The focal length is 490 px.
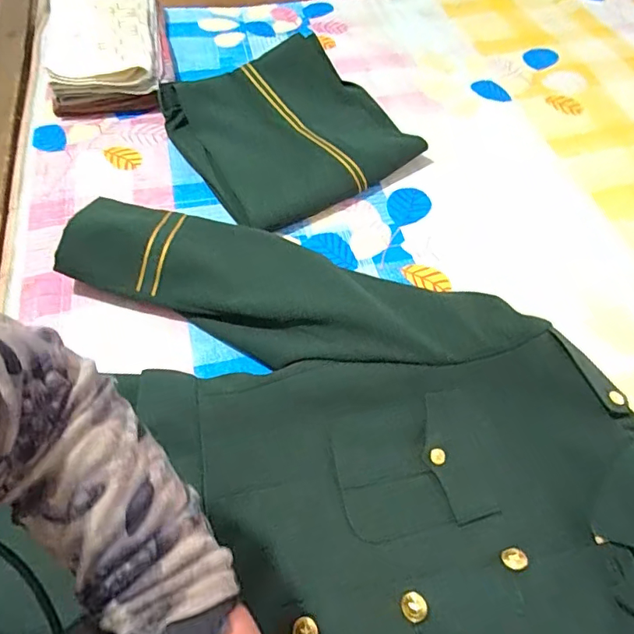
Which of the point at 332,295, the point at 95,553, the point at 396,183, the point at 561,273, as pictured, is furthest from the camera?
the point at 396,183

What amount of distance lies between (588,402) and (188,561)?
0.44 m

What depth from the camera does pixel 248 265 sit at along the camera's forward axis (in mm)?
589

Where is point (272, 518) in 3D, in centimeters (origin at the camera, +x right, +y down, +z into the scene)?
(-4.4, 19.4, 51.3)

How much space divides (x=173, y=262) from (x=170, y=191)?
17.6 cm

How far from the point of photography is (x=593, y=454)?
529mm

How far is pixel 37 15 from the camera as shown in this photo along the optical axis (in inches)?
37.26

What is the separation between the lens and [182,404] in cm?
51.8

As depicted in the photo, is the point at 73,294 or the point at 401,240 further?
the point at 401,240

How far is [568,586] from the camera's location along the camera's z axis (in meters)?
0.49

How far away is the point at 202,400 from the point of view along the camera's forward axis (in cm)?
52.2

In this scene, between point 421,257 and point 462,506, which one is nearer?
point 462,506

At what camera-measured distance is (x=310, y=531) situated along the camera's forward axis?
511 mm

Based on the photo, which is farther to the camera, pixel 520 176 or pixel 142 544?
pixel 520 176

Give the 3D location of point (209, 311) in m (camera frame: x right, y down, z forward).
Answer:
(-0.129, -0.009, 0.585)

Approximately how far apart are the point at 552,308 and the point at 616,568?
28.5 centimetres

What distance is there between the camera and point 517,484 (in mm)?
527

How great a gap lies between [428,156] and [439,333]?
0.34 m

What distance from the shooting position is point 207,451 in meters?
0.51

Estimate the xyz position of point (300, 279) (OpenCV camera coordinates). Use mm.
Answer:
(-21, -48, 589)

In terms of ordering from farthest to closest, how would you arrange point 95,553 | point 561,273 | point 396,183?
point 396,183 > point 561,273 > point 95,553

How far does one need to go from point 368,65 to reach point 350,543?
0.79 m

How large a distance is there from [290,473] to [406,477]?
0.12m
